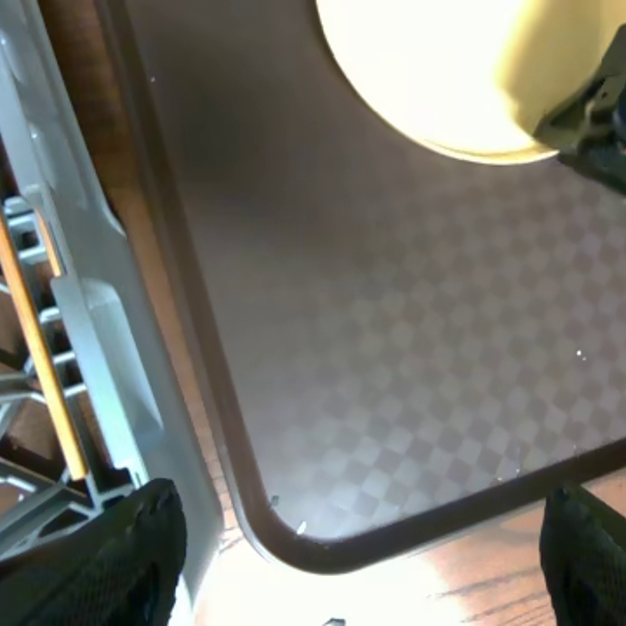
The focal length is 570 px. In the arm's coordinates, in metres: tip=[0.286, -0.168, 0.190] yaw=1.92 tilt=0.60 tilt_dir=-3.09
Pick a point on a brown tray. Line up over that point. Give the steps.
Brown tray: pixel (465, 339)
Spot straight below the gripper: (277, 422)
Gap right in the image ~ 0.100 m
Gap up in the image ~ 0.044 m
Image right, in the arm's axes = (cos(yaw), sin(yaw)) = (cos(1.92), sin(1.92)) = (-0.342, 0.940)
Image up, in the arm's axes = (-sin(yaw), cos(yaw)) = (-0.940, -0.342)
Move = gap right * image right + gap up * image up = 0.100 * (-0.342, 0.940) + 0.044 * (-0.940, -0.342) = (-0.076, 0.079) m
Target = tip + move = (0.286, -0.168) + (-0.076, 0.079) = (0.210, -0.089) m
Distance to move = sqrt((-0.076)**2 + 0.079**2) = 0.110 m
Lined up before moving (within 0.02 m)? 0.110 >= 0.02, so no
